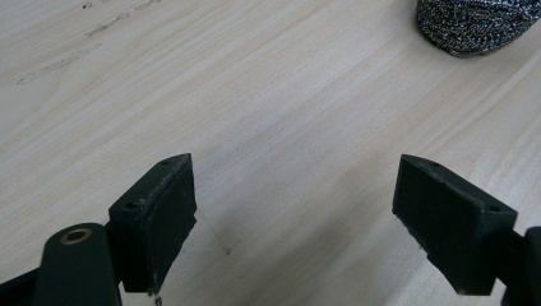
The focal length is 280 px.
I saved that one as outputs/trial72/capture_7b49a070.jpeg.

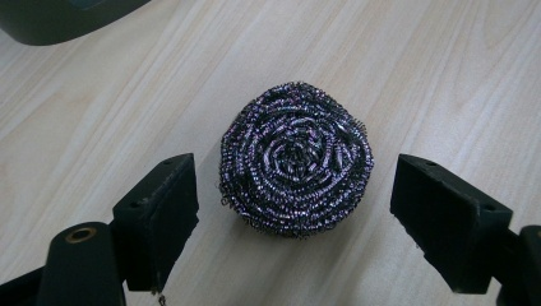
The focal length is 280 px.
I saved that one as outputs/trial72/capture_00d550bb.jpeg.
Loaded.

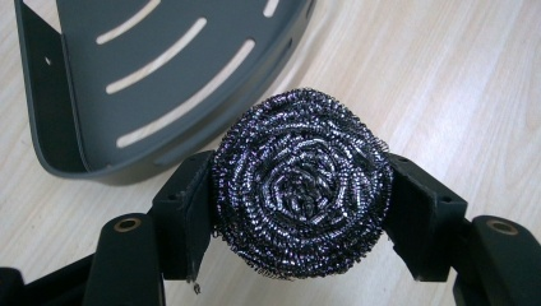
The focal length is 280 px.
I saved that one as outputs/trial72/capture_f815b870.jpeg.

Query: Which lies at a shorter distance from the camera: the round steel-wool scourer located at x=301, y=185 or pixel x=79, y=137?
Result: the round steel-wool scourer located at x=301, y=185
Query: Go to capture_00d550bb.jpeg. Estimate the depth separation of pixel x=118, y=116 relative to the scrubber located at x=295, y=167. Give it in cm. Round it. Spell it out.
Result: five centimetres
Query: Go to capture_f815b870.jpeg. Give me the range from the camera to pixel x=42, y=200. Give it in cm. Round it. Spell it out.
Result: eighteen centimetres
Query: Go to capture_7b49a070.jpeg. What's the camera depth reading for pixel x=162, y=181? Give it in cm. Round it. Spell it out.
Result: eight centimetres
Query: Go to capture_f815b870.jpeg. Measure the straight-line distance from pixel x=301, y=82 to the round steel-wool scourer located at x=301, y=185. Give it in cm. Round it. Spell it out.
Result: thirteen centimetres
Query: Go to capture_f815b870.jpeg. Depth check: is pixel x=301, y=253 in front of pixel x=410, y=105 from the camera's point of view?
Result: yes
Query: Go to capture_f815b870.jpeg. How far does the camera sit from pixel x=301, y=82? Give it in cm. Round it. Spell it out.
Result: nineteen centimetres
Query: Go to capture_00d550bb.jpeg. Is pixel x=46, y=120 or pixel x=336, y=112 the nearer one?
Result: pixel x=336, y=112
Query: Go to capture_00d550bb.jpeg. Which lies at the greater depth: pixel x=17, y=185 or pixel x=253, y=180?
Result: pixel x=17, y=185
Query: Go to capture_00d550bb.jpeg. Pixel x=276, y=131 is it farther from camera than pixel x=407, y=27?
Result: no
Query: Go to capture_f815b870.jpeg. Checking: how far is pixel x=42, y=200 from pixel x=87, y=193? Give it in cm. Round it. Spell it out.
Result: three centimetres
